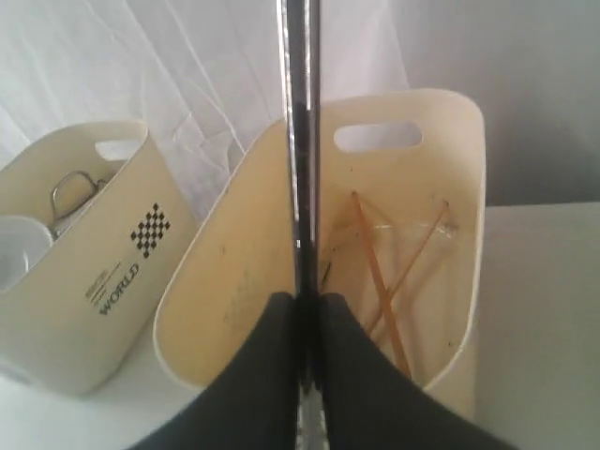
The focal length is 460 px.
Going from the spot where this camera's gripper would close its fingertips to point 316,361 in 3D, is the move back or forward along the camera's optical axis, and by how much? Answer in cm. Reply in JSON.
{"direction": "back", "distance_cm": 3.7}

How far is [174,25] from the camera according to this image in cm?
49.2

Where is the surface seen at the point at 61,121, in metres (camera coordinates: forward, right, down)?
(0.658, -0.335, -0.116)

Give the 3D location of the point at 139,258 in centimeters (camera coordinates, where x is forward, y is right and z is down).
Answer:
(44.0, -15.1, 5.2)

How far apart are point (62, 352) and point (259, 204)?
20.2cm

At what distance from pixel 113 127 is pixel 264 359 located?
46.7cm

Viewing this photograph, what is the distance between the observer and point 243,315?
0.35 meters

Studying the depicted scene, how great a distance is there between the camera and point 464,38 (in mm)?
405

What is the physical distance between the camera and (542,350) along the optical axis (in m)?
0.34

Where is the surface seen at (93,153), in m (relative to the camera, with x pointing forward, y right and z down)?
(0.541, -0.239, -0.058)

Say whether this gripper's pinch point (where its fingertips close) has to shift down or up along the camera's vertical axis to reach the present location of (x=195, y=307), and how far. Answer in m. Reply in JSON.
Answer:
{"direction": "down", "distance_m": 0.033}

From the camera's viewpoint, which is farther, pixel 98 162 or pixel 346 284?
pixel 98 162

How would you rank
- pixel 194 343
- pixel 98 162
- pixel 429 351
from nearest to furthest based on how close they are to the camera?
pixel 194 343 → pixel 429 351 → pixel 98 162

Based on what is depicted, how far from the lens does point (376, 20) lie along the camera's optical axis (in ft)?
1.37

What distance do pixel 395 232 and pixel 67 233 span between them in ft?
0.96

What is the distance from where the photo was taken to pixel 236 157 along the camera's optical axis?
0.60 m

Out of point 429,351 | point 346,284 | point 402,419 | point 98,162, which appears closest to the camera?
point 402,419

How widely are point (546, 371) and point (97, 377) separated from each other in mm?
367

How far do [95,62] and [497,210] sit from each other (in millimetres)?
483

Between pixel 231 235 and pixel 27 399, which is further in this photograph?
pixel 27 399

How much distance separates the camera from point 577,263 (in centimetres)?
38.2

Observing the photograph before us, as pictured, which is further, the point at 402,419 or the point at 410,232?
the point at 410,232

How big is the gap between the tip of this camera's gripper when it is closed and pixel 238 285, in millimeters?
230

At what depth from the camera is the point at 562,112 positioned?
0.42 m

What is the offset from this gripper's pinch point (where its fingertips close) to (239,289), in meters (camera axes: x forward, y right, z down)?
(0.226, -0.044, 0.032)

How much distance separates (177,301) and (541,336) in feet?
0.87

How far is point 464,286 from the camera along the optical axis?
391 millimetres
